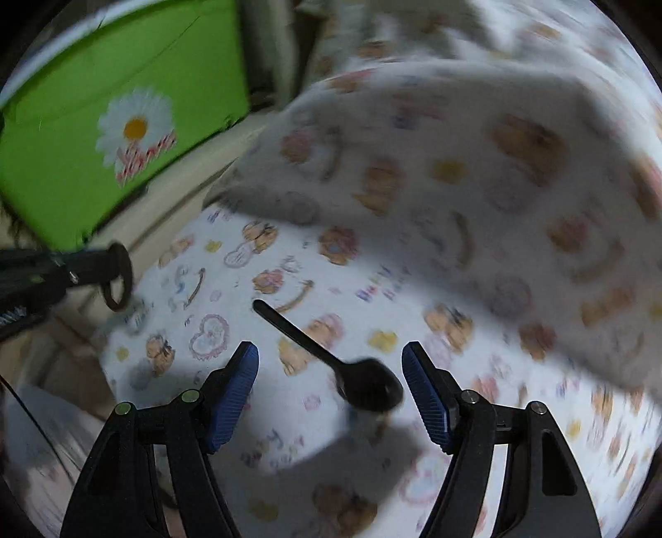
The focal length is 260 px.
Which one's further back, point (437, 184) or point (430, 429)?
point (437, 184)
If I'm looking through this camera, how far away is point (201, 108), in mm?
269
Determine whether point (469, 190) is located at a distance greater than 300 millimetres from the camera. Write 1 for yes and 0 for no.
0
Camera distance of point (471, 172), in mm?
103
Point (471, 190) is less than 50 millimetres from camera, true? Write 1 for yes and 0 for no.
0
Where along the depth axis is point (268, 279), counting from the camera, in mm?
186
